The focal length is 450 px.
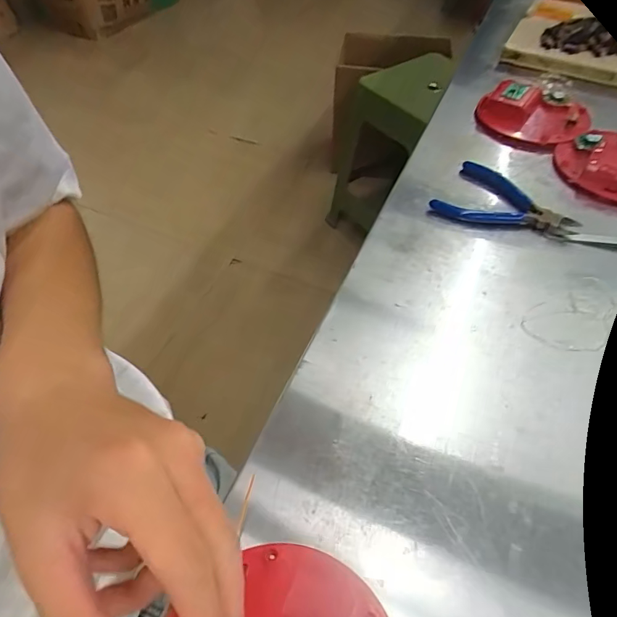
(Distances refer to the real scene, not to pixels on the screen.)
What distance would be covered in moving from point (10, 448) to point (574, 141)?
53.9 centimetres

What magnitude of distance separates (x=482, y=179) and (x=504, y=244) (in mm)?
88

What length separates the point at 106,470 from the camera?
6.26 inches

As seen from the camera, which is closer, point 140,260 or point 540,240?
point 540,240

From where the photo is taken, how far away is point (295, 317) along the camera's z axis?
119.2 centimetres

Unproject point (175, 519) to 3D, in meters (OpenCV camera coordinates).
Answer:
(-0.048, 0.077, 0.162)

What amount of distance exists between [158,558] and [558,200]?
45.4cm

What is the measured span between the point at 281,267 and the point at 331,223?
0.686 ft

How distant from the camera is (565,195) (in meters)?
0.44

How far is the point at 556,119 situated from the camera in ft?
1.61

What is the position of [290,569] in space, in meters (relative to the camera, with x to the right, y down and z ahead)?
(-0.009, 0.140, 0.240)

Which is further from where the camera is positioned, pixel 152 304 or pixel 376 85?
pixel 152 304

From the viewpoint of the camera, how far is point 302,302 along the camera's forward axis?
122.3 centimetres

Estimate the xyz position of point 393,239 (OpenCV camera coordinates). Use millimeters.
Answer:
(76, -62, 395)

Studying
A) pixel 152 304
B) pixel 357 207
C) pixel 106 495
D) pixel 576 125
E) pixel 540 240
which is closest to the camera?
pixel 106 495

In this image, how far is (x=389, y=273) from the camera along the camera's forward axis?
1.216 ft

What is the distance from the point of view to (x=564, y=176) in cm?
44.8

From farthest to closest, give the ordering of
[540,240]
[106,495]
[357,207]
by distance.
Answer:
[357,207]
[540,240]
[106,495]

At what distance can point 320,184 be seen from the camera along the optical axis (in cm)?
148.6

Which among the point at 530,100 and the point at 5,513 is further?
the point at 530,100

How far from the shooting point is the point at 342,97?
4.098ft

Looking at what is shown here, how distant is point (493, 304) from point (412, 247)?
0.08 meters

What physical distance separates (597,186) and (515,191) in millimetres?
78
